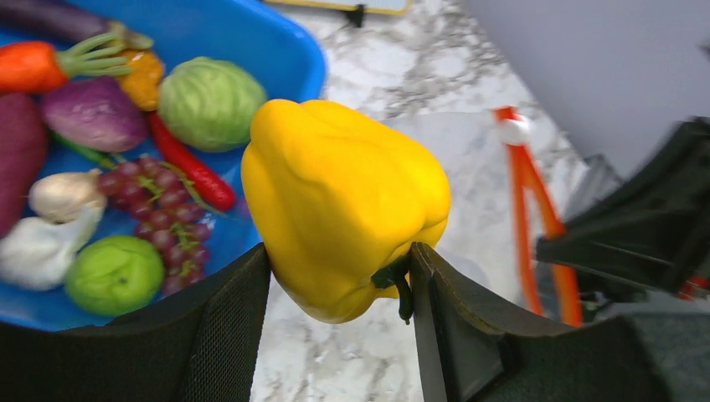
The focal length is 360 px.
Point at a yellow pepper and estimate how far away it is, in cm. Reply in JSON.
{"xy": [348, 193], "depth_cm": 10.6}
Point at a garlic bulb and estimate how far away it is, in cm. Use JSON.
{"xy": [63, 192], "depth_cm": 28.5}
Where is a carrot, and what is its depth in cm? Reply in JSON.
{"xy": [38, 69], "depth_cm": 29.5}
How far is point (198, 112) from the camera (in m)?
0.312
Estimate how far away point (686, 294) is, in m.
0.228
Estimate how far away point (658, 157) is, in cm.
23.1
